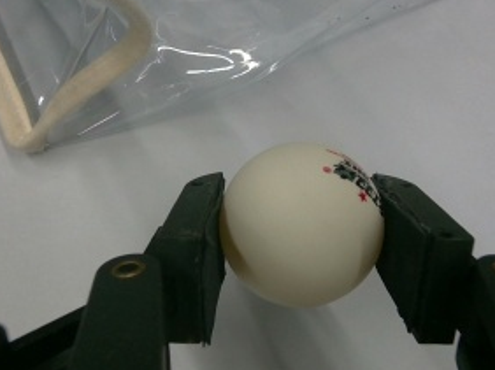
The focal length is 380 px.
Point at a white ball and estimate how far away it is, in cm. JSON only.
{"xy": [301, 220], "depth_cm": 6.7}
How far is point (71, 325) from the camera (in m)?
0.060
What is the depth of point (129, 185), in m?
0.146
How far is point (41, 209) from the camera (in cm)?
14.0
